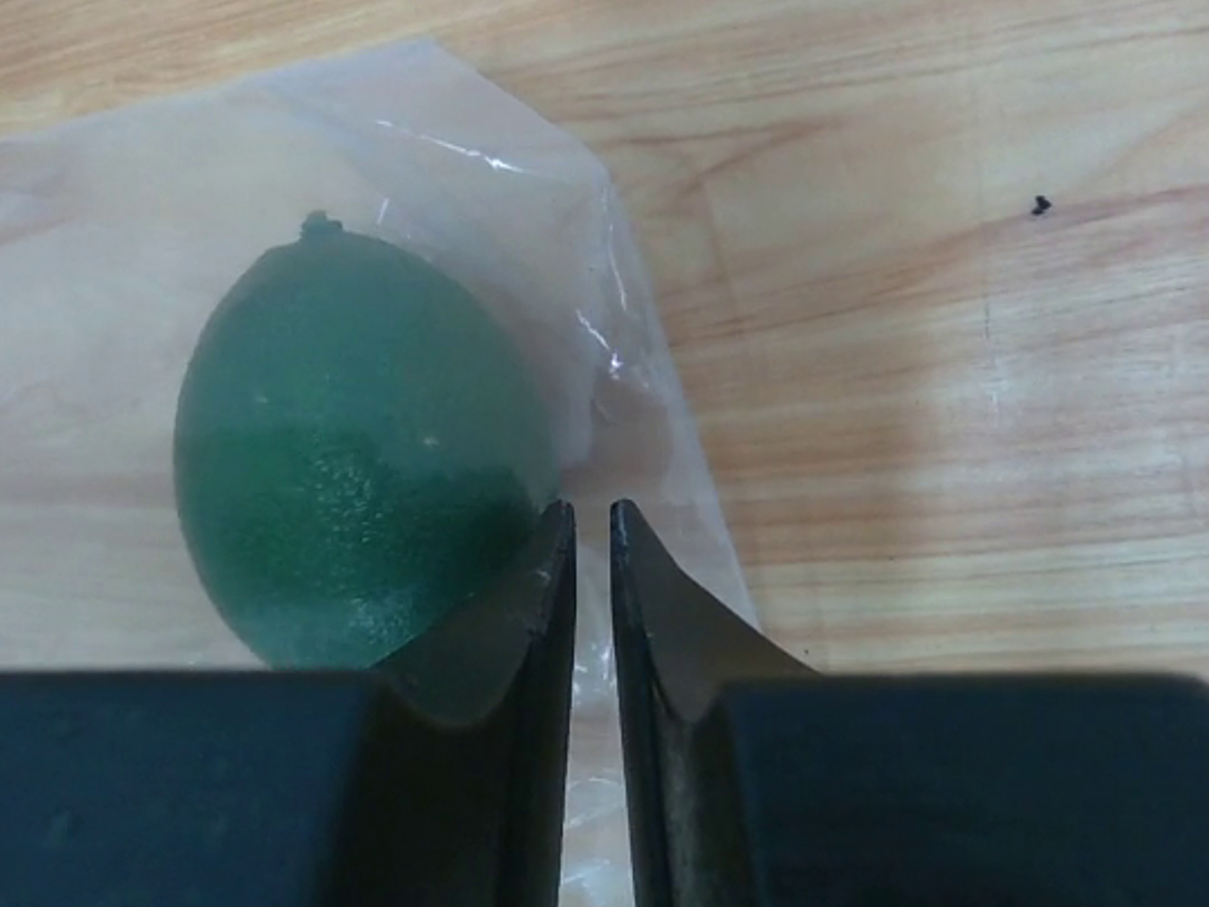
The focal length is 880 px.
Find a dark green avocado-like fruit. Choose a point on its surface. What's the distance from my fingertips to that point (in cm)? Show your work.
Where the fingertips would meet: at (594, 534), depth ≈ 14.9 cm
Dark green avocado-like fruit: at (352, 453), depth ≈ 13.1 cm
Forward = object depth − fingertip depth = 13.1 − 14.9 = -1.8 cm
Right of the fingertips ≈ -3.6 cm
Down from the fingertips ≈ -1.4 cm
Distance = √(forward² + right² + down²) = √((-1.8)² + (-3.6)² + (-1.4)²) = 4.3 cm
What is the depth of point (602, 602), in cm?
18.7
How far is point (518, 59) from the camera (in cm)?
17.2
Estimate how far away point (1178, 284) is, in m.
0.14
